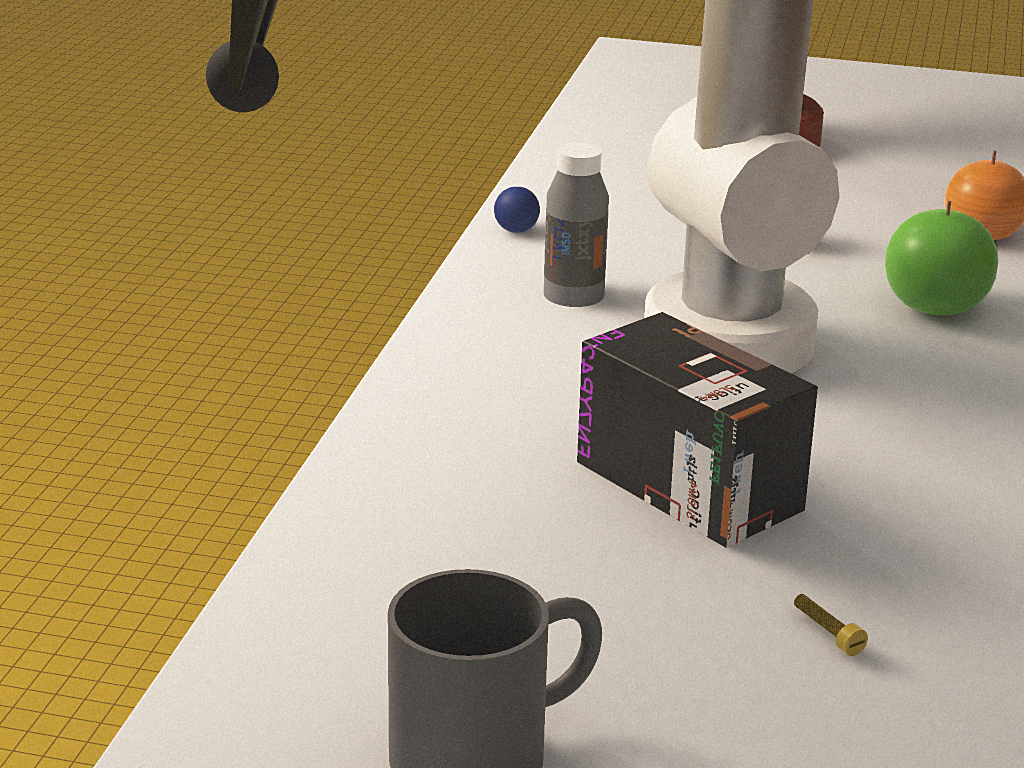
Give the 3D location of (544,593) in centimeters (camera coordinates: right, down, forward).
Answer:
(1.7, 11.1, 104.8)

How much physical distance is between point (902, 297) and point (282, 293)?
70.47 inches

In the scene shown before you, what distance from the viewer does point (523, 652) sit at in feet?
2.837

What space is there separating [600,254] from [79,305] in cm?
177.1

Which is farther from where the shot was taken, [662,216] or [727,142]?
[662,216]

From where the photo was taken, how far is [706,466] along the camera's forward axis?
1.084 metres

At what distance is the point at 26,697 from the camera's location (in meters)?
2.108

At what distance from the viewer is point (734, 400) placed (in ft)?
3.524

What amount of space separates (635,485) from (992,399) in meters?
0.269

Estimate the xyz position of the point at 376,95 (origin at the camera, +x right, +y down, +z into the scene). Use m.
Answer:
(-0.265, -0.564, 3.859)

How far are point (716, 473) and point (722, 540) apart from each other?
4.0cm

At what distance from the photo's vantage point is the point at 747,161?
1.199 m

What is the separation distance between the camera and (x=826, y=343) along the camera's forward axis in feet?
4.349

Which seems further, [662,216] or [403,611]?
[662,216]

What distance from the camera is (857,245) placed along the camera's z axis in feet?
4.841

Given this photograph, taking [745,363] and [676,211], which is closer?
[745,363]

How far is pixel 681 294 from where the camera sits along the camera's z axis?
1306 mm
